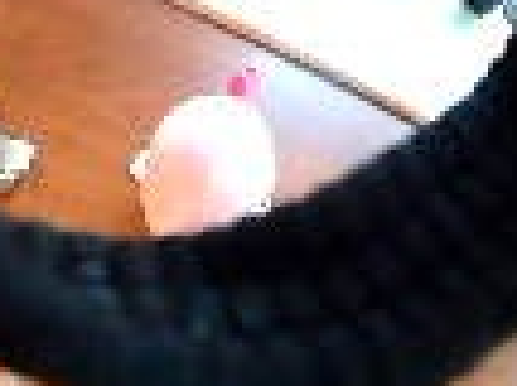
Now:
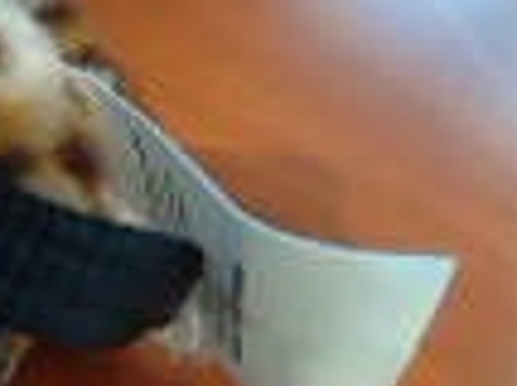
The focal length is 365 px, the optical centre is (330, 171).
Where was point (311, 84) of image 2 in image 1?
[53, 135]
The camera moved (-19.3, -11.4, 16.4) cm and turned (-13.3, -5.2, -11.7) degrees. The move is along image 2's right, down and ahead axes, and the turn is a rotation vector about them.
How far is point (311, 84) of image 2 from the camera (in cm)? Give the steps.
Same point in image 1: (53, 135)
Lens distortion: too large to triangulate
Estimated depth ≈ 10.4 cm
